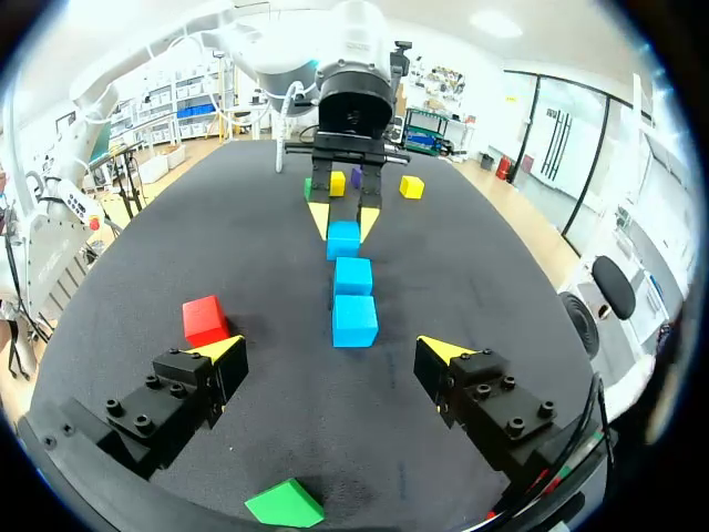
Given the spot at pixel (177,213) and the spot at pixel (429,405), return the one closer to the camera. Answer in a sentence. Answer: Of the spot at pixel (177,213) and the spot at pixel (429,405), the lower depth value goes to the spot at pixel (429,405).
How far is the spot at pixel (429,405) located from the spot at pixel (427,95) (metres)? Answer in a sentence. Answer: As the crow flies, the spot at pixel (429,405) to the spot at pixel (427,95) is 4.754 m.
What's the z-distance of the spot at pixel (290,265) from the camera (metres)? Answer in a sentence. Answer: The picture puts the spot at pixel (290,265) at a depth of 0.236 m.
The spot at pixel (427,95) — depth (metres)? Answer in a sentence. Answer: Relative to the camera, the spot at pixel (427,95) sits at a depth of 3.362 m.
